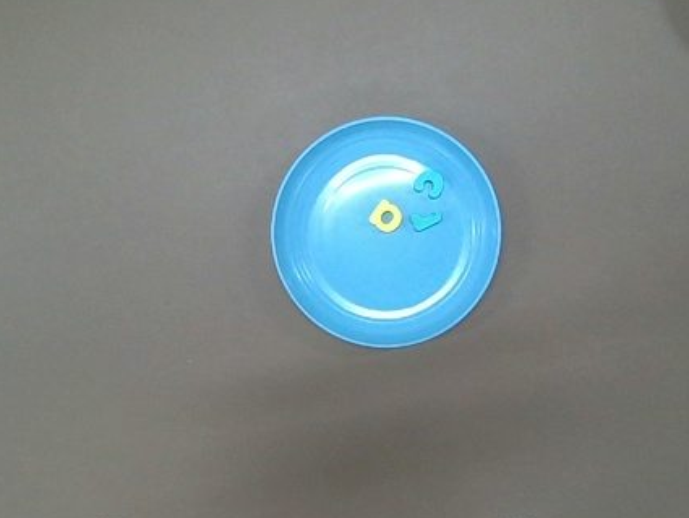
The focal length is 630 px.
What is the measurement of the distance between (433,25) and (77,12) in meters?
0.311

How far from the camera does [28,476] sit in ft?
1.956

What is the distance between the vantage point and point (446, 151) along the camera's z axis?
0.543 m

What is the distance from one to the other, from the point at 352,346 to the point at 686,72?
37.8 centimetres

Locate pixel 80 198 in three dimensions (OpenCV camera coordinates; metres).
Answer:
(-0.239, -0.054, 0.576)

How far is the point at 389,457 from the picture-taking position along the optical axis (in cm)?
57.8

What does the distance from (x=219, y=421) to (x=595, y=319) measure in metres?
0.359

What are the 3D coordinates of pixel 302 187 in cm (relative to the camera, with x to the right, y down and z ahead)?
(-3.6, -6.1, 55.2)

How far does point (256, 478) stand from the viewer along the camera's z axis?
1.920 ft

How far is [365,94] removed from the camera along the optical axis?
0.558 meters

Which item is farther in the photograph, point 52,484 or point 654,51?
point 52,484

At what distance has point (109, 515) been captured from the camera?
59.5cm

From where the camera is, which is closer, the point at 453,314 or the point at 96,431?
the point at 453,314

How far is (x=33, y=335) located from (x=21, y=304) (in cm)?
3.0

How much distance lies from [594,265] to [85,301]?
46.5 cm

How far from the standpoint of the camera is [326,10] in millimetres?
555

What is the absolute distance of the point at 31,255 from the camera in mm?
582

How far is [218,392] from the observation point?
1.909 feet

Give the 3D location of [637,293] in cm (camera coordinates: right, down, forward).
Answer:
(26.5, 3.1, 55.7)

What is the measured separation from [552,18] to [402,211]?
209 mm

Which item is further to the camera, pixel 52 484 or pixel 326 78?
pixel 52 484
